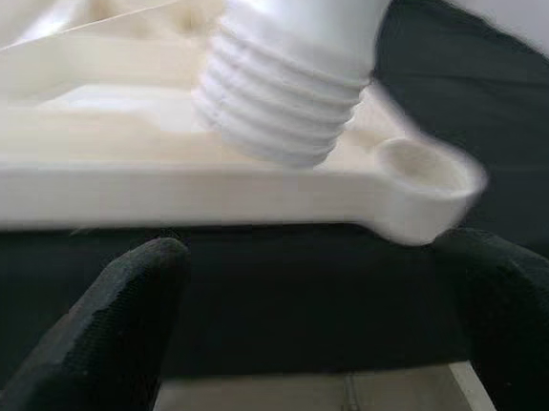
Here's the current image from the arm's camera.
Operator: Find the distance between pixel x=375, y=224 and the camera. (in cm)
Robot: Approximately 18.2 cm.
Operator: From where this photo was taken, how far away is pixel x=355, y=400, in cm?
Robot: About 82.3 cm.
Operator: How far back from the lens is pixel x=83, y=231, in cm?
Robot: It's 16.0 cm away.
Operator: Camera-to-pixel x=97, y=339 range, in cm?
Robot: I'd estimate 6.2 cm.
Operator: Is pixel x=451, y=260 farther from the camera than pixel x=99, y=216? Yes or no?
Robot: No.
